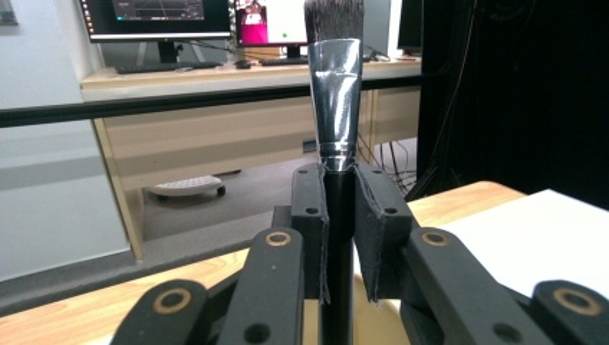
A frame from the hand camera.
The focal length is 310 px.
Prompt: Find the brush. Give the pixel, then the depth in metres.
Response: (x=335, y=92), 0.1 m

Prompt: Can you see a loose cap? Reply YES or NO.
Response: NO

